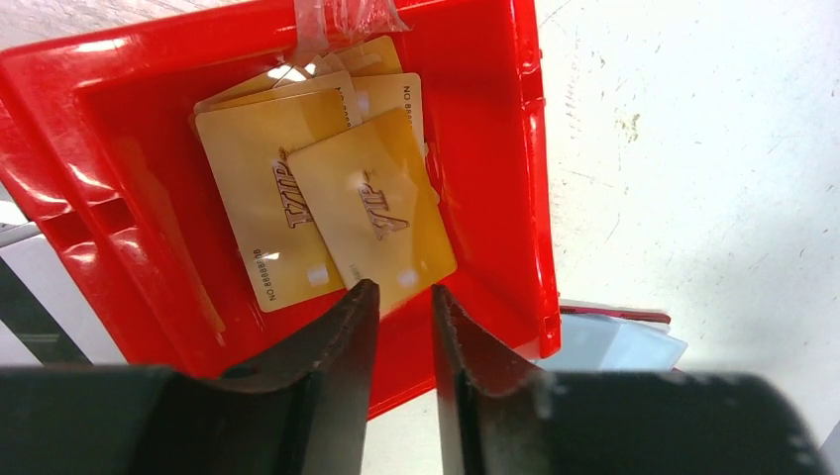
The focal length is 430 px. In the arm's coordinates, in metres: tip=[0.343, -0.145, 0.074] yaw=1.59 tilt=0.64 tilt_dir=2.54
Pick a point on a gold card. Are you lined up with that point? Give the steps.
Gold card: at (360, 172)
Spot straight below the gripper: (363, 241)
Offset right in the picture: about 0.000 m
Offset up in the picture: about 0.031 m
Picture right, in the arm's axes = (cos(yaw), sin(yaw)) = (cos(1.59), sin(1.59)) = (-0.019, 1.000)
Picture up, in the arm's axes = (-sin(yaw), cos(yaw)) = (-1.000, -0.019)
Move = offset right * picture right + offset up * picture up = 0.000 * (-0.019, 1.000) + 0.031 * (-1.000, -0.019) = (-0.031, -0.001) m
Target = tip + move = (0.343, -0.145) + (-0.031, -0.001) = (0.312, -0.146) m
Length of the move = sqrt((-0.031)^2 + (-0.001)^2) = 0.031 m
Lined up (within 0.02 m)? 0.031 >= 0.02, so no
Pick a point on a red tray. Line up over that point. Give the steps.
Red tray: at (106, 177)
Spot straight below the gripper: (363, 241)
Offset right in the picture: about -0.074 m
Offset up in the picture: about 0.050 m
Picture right, in the arm's axes = (cos(yaw), sin(yaw)) = (cos(1.59), sin(1.59)) = (-0.019, 1.000)
Picture up, in the arm's axes = (-sin(yaw), cos(yaw)) = (-1.000, -0.019)
Move = offset right * picture right + offset up * picture up = -0.074 * (-0.019, 1.000) + 0.050 * (-1.000, -0.019) = (-0.049, -0.075) m
Target = tip + move = (0.343, -0.145) + (-0.049, -0.075) = (0.294, -0.220) m
Length of the move = sqrt((-0.049)^2 + (-0.075)^2) = 0.090 m
Lined up before moving (within 0.02 m)? 0.090 >= 0.02, so no
